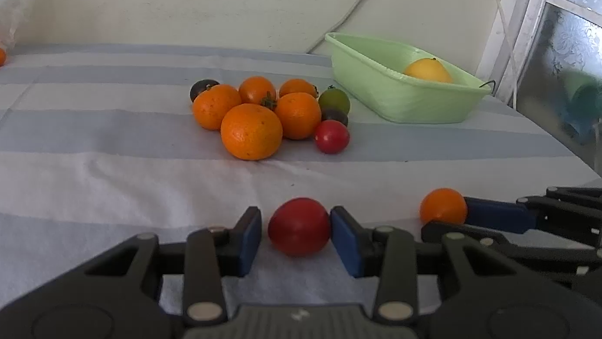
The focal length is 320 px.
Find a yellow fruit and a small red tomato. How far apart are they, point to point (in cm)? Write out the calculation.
Yellow fruit: pixel (427, 70), depth ≈ 32.8 cm
Small red tomato: pixel (299, 226), depth ≈ 14.0 cm
Offset across the image ≈ 18.1 cm
Depth offset = 32.8 − 14.0 = 18.8 cm
Straight-line distance = √(offset across the image² + depth offset²) = √(18.1² + 18.8²) = 26.1 cm
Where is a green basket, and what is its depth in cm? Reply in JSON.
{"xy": [400, 106], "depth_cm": 30.4}
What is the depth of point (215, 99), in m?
0.225
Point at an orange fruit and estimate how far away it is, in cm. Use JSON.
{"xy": [443, 205], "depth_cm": 17.8}
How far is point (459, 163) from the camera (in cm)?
27.1
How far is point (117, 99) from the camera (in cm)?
25.1
